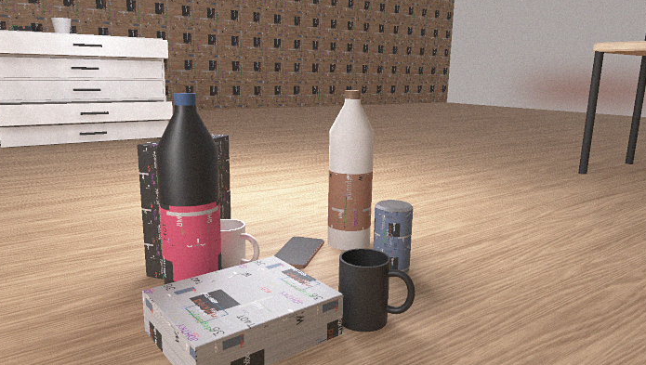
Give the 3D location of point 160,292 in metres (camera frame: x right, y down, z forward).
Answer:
(-0.213, 0.144, 0.625)

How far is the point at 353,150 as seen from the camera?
901 millimetres

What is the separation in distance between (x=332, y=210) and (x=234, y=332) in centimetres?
44.6

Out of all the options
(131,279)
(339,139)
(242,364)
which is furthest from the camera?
(339,139)

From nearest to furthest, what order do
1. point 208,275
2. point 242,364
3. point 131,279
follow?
point 242,364, point 208,275, point 131,279

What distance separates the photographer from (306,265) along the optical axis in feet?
2.813

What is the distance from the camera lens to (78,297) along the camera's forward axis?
2.404 feet

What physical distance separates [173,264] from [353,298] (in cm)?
26.9

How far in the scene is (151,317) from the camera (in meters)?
0.609

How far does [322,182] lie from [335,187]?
1.963ft

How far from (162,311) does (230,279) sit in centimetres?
11.4

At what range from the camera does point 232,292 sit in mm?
628

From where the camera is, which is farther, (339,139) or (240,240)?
(339,139)

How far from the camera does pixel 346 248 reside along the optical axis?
94.5 cm

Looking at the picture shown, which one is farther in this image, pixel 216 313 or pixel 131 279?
pixel 131 279

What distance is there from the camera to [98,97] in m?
2.264

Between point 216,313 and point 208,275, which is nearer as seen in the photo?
point 216,313

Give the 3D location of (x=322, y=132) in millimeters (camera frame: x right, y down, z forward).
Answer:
(-6, -297, 2819)

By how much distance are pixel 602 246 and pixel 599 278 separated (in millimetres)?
188

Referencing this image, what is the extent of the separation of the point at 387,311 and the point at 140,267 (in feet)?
1.496

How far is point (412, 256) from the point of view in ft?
3.011

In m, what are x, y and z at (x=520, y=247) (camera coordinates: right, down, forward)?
(0.405, 0.134, 0.977)

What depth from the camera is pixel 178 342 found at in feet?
1.772
